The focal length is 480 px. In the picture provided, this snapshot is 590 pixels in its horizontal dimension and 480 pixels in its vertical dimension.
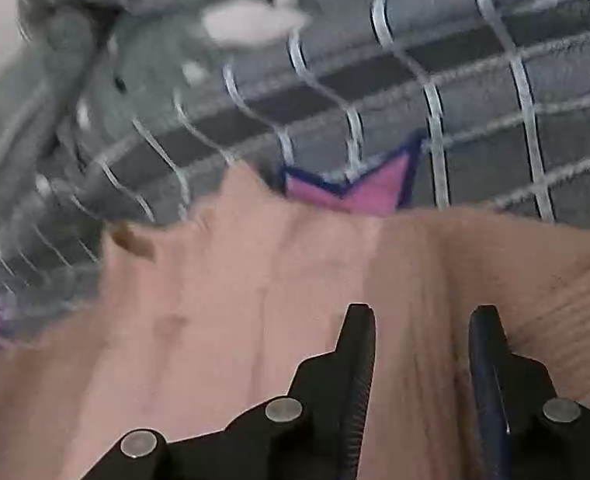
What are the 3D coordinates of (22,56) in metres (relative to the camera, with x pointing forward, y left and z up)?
(0.423, 0.301, 0.177)

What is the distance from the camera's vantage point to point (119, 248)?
0.278m

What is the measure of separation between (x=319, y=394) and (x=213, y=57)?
209 mm

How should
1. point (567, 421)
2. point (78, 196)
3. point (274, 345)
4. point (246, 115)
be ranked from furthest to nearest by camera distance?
point (78, 196) > point (246, 115) > point (274, 345) > point (567, 421)

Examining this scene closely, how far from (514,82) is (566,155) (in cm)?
4.9

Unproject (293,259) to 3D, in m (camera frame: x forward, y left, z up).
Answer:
(0.195, 0.001, -0.008)

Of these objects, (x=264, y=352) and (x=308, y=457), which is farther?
(x=264, y=352)

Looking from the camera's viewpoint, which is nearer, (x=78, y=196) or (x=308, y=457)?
(x=308, y=457)

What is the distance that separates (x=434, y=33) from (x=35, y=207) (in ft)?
1.165

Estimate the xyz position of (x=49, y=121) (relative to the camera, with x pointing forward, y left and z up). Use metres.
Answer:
(0.368, 0.219, 0.093)

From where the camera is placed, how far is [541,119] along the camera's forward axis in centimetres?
16.7

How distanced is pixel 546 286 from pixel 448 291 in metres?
0.030

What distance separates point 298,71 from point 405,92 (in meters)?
0.051

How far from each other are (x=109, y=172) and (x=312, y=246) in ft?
0.591

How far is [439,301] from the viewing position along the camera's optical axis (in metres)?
0.133

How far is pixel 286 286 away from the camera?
190 mm

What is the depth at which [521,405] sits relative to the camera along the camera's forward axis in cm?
7.6

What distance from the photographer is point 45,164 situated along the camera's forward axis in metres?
0.395

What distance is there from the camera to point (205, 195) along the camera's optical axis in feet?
0.934

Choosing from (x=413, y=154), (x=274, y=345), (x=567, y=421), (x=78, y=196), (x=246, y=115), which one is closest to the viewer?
(x=567, y=421)

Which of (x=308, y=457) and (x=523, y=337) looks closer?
(x=308, y=457)

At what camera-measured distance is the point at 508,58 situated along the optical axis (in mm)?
180

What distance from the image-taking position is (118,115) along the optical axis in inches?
11.65
